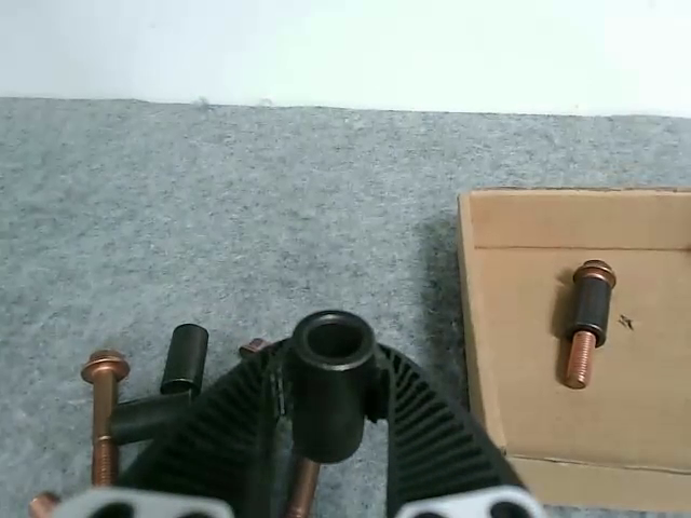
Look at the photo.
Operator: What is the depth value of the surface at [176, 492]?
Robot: I'd say 75 mm.
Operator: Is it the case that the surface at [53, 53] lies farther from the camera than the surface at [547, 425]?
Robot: yes
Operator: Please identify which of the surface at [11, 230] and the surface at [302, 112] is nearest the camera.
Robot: The surface at [11, 230] is the nearer one.
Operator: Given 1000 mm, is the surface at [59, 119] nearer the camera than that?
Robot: yes
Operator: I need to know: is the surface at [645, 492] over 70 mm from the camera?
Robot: yes
